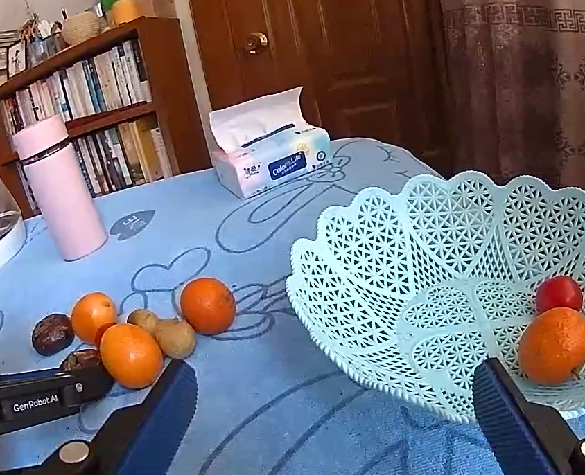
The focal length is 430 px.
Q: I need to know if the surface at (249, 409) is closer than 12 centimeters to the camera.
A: No
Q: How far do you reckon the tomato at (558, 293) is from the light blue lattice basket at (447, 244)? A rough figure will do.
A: 9 centimeters
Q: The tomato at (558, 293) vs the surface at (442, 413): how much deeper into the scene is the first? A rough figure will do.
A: 8 centimeters
